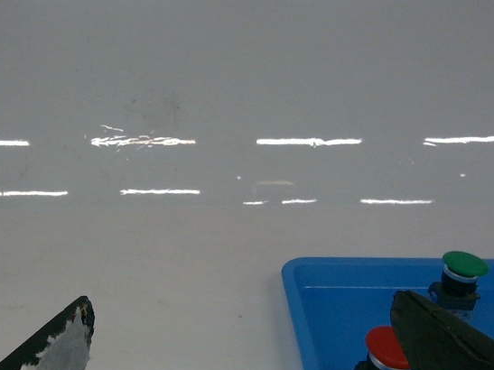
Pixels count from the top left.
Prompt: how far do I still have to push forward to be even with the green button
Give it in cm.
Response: approximately 20.6 centimeters

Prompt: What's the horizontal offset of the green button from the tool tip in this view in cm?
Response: right 23.1 centimeters

